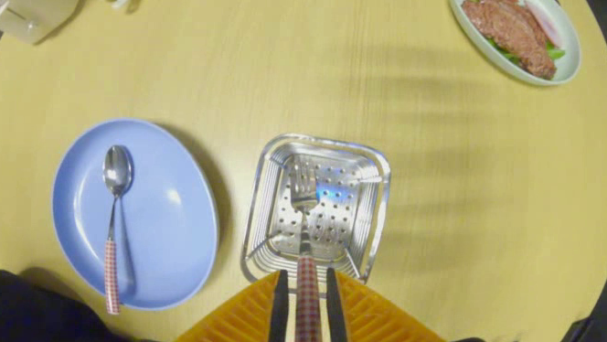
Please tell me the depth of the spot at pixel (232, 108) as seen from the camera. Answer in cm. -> 27.7 cm
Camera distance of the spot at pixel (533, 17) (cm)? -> 22.9 cm
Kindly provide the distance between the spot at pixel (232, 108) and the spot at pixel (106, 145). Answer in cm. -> 14.7 cm
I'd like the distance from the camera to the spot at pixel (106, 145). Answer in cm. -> 26.8 cm
